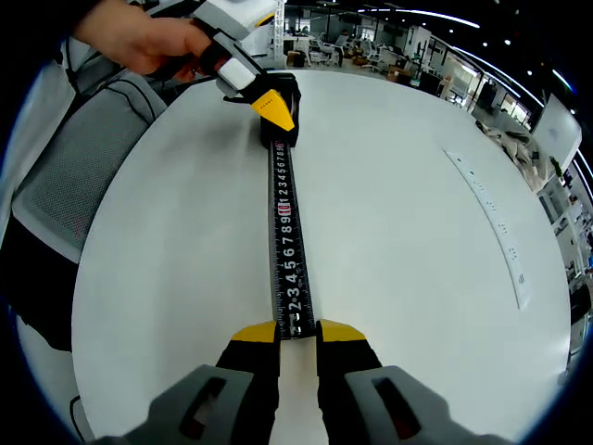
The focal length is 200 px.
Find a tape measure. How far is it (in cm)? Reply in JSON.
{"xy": [293, 306], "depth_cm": 11.6}
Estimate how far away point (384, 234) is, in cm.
17.2
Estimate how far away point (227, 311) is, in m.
0.131
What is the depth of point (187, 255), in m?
0.152
